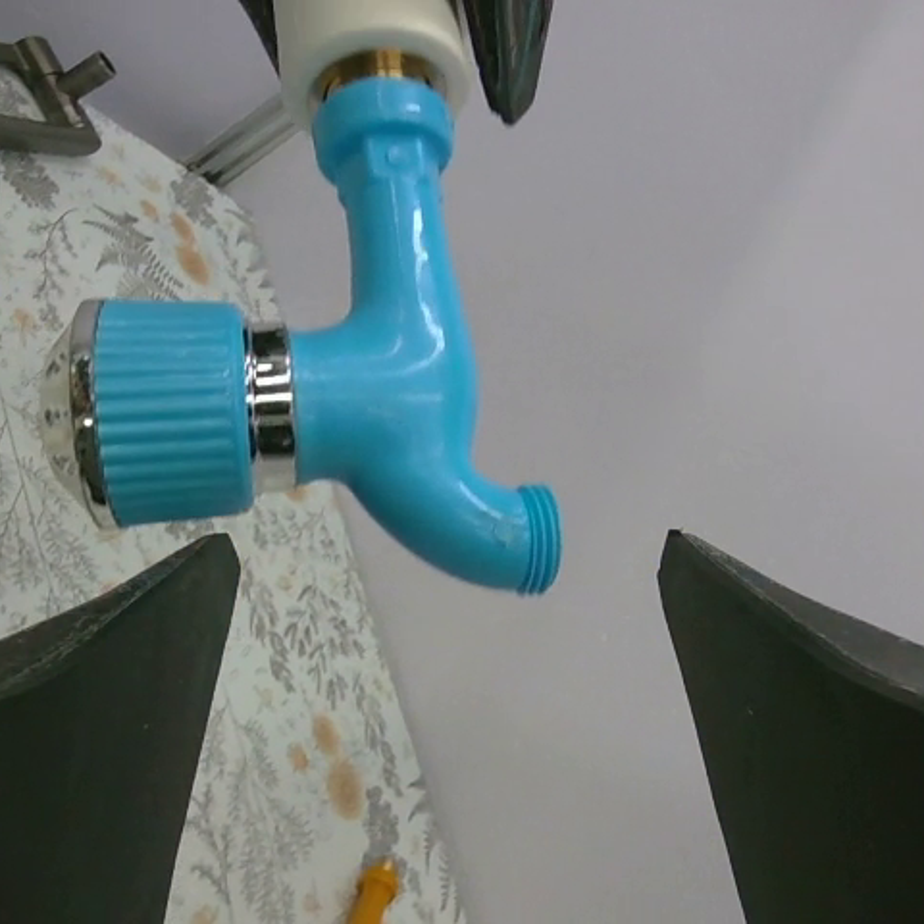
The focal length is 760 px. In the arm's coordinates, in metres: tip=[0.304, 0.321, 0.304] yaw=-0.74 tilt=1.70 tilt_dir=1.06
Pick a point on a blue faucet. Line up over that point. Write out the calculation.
Blue faucet: at (183, 409)
Spot straight below the gripper: left of the image
Offset right in the image ≈ -0.057 m (as if seen from straight overhead; perspective puts the point's pixel right of the landing spot)
Offset up in the image ≈ -0.014 m
Image right, in the arm's axes = (cos(yaw), sin(yaw)) = (cos(-0.74), sin(-0.74)) = (0.738, -0.674)
Image up, in the arm's axes = (-sin(yaw), cos(yaw)) = (0.674, 0.738)
Move = offset right × image right + offset up × image up = -0.057 × (0.738, -0.674) + (-0.014) × (0.674, 0.738) = (-0.052, 0.028) m
New position = tip + move = (0.304, 0.321) + (-0.052, 0.028) = (0.252, 0.349) m
Distance to move = √((-0.052)² + 0.028²) = 0.059 m
Lined up to begin with (within 0.02 m)? 0.059 ≥ 0.02, so no
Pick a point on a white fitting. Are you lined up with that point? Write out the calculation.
White fitting: at (320, 33)
Spot straight below the gripper: left of the image
Offset right in the image ≈ -0.086 m (as if seen from straight overhead; perspective puts the point's pixel right of the landing spot)
Offset up in the image ≈ 0.045 m
Image right, in the arm's axes = (cos(yaw), sin(yaw)) = (cos(-0.74), sin(-0.74)) = (0.738, -0.674)
Image up, in the arm's axes = (-sin(yaw), cos(yaw)) = (0.674, 0.738)
Move = offset right × image right + offset up × image up = -0.086 × (0.738, -0.674) + 0.045 × (0.674, 0.738) = (-0.033, 0.091) m
New position = tip + move = (0.304, 0.321) + (-0.033, 0.091) = (0.271, 0.412) m
Distance to move = √((-0.033)² + 0.091²) = 0.097 m
Lined up (within 0.02 m)? 0.097 ≥ 0.02, so no
